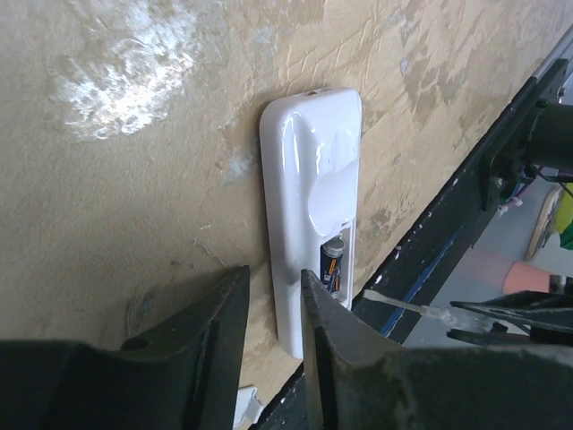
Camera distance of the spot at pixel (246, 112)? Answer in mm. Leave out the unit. 124
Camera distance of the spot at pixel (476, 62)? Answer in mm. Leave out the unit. 248
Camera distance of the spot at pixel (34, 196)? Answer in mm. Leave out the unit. 87
